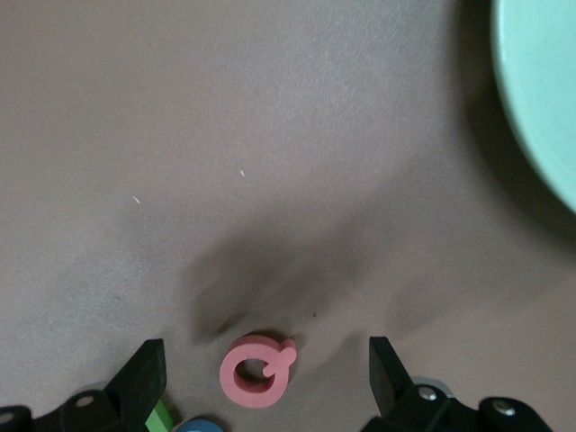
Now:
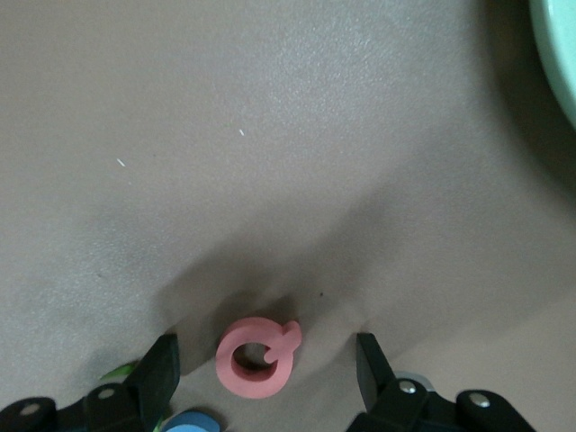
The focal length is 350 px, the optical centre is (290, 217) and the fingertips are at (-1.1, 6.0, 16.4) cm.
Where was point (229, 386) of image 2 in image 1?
[232, 397]
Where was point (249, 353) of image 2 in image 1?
[250, 367]
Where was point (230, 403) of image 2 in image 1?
[233, 412]
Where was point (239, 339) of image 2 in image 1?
[241, 355]
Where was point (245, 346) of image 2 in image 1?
[246, 361]
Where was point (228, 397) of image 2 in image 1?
[231, 406]
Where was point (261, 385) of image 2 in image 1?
[260, 396]
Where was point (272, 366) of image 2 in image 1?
[270, 379]
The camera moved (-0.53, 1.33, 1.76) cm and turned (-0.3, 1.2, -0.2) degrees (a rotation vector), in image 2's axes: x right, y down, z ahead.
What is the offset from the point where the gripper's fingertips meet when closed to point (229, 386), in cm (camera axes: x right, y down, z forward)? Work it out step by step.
Match in image 1: (232, 397)
Lens distortion: small
With the camera's turn undone = (232, 397) rotated by (0.3, -1.2, 0.2) degrees = (224, 395)
Disparity in y = 395 − 386 = 9 px, too small to triangulate
Estimated depth ≈ 14.7 cm
Right of the camera = (x − centre x) × depth ÷ focal length = (229 − 290) × 14.7 ÷ 350 = -2.6 cm
Down from the camera = (y − centre y) × depth ÷ focal length = (386 − 217) × 14.7 ÷ 350 = 7.1 cm
From the fingertips = (right, down, depth) − fingertips = (-2.6, 7.1, 14.7) − (-1.1, 6.0, 16.4) = (-1.5, 1.1, -1.7) cm
Would closing now pinch that exact spot? yes
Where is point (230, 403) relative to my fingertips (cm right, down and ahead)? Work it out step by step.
Match in image 1: (233, 412)
Lens distortion: small
With the camera's turn undone = (233, 412) rotated by (0.3, -1.2, 0.2) degrees = (225, 410)
Disparity in y = 410 − 403 = 7 px, too small to triangulate
Estimated depth ≈ 15.4 cm
Right of the camera = (x − centre x) × depth ÷ focal length = (230 − 290) × 15.4 ÷ 350 = -2.6 cm
Down from the camera = (y − centre y) × depth ÷ focal length = (403 − 217) × 15.4 ÷ 350 = 8.2 cm
From the fingertips = (right, down, depth) − fingertips = (-2.6, 8.2, 15.4) − (-1.1, 6.0, 16.4) = (-1.5, 2.2, -1.0) cm
Would closing now pinch that exact spot? no
